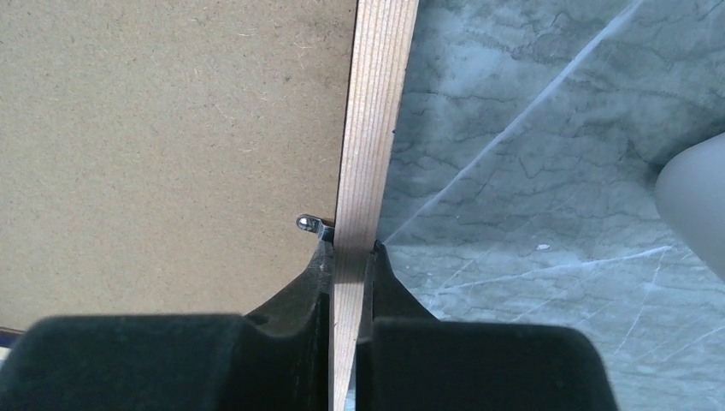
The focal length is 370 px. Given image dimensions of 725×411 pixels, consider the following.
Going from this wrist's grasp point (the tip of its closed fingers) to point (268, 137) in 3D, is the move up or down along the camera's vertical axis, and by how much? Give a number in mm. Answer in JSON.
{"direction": "up", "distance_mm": 42}

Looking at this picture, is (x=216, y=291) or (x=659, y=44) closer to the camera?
(x=659, y=44)

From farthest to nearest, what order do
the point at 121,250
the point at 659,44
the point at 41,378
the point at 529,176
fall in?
the point at 121,250, the point at 529,176, the point at 659,44, the point at 41,378

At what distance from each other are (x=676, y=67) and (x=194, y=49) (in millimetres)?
146

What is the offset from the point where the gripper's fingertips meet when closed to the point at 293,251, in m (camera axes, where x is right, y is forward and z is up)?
(-0.026, 0.009, -0.001)

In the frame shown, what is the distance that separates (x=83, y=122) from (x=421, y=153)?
122 millimetres

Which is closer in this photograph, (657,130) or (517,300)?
(657,130)

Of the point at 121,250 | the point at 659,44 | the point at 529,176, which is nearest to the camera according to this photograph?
the point at 659,44

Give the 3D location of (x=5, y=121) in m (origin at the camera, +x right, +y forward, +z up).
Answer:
(-0.133, 0.135, 0.030)

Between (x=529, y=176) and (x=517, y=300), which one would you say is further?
(x=517, y=300)

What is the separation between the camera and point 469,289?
0.168 metres

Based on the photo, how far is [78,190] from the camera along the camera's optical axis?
14.9 centimetres

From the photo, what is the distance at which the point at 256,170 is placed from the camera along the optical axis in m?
0.138

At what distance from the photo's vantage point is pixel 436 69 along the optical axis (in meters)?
0.117

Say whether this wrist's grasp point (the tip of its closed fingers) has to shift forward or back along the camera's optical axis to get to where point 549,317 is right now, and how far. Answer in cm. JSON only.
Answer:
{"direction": "forward", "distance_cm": 2.3}

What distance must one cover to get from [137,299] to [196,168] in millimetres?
92

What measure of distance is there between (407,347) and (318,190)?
113 mm

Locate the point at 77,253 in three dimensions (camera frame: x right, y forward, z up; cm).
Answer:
(-13.5, 16.9, -2.3)

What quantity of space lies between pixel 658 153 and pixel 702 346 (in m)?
0.113

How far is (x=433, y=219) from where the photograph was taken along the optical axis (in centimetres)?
14.9

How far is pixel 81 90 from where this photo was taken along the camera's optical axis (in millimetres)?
125

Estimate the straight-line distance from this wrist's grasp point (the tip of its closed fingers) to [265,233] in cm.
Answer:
3.8

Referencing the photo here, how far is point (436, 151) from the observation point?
132 millimetres

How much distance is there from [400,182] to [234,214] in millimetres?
68

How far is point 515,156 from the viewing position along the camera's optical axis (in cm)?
13.0

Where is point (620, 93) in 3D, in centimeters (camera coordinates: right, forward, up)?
(7.8, 11.4, 3.4)

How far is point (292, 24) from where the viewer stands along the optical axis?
0.109 metres
